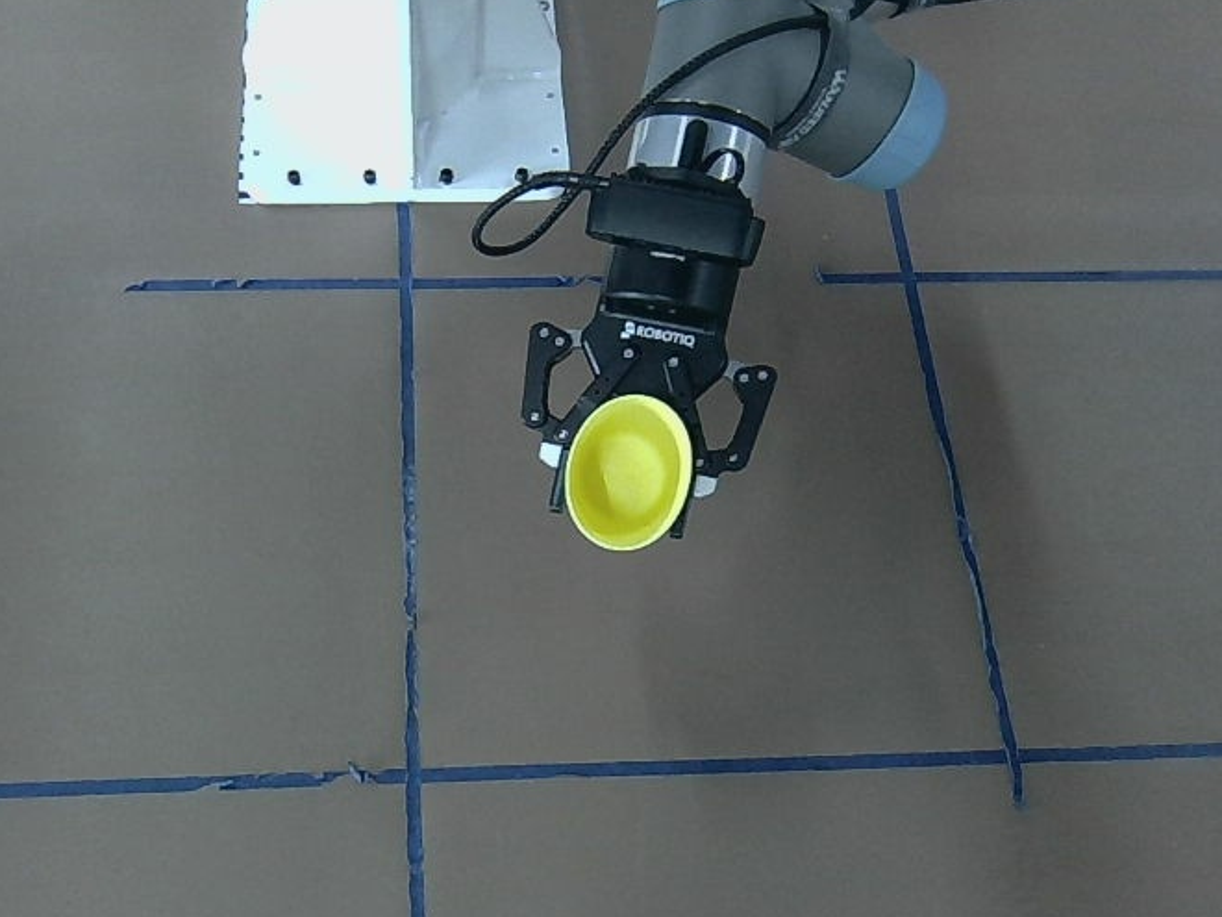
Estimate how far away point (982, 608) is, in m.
0.90
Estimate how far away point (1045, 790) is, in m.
0.85
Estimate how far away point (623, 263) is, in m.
0.70
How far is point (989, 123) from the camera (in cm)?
109.5
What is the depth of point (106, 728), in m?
0.84
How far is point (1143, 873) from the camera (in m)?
0.83
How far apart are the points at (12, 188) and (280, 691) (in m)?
0.49
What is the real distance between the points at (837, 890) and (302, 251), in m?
0.62
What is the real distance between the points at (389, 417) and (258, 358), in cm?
11.3
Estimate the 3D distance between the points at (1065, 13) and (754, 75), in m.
0.65
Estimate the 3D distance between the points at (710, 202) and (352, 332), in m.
0.40
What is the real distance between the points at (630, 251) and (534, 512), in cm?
25.8
